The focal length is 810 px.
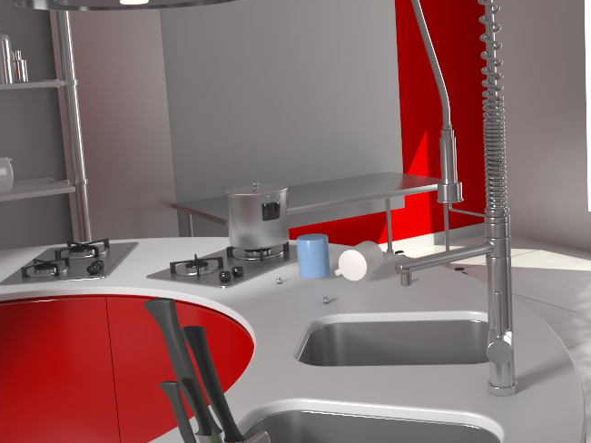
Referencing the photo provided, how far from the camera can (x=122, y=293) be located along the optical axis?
87.0 inches

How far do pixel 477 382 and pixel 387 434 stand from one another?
7.3 inches

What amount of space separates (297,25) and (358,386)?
3.95 metres

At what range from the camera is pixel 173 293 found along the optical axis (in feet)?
6.97

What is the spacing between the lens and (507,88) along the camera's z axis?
6110mm

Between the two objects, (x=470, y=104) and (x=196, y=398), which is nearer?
(x=196, y=398)

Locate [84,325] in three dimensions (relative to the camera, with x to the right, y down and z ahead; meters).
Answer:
(-0.57, 0.28, 2.26)

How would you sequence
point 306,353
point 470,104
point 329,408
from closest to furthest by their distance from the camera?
point 329,408 → point 306,353 → point 470,104

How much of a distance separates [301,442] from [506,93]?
5.18 m

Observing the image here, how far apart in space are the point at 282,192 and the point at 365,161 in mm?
3140

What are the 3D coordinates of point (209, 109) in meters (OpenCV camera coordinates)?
(-0.52, -0.68, 4.86)

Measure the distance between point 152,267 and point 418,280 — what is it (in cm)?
81

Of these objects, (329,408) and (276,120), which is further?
(276,120)

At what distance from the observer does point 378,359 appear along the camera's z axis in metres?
1.83

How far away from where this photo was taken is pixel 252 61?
16.2ft

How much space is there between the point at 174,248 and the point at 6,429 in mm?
710

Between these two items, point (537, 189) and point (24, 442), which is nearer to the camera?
point (24, 442)

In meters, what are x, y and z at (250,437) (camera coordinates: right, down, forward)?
(-0.07, 0.35, 1.35)

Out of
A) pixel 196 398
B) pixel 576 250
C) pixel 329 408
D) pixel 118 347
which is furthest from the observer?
pixel 576 250

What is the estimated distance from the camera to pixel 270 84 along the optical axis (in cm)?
503

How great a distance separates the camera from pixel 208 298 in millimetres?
2039

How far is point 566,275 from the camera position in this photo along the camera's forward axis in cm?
512

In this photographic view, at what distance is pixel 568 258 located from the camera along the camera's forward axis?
5534mm
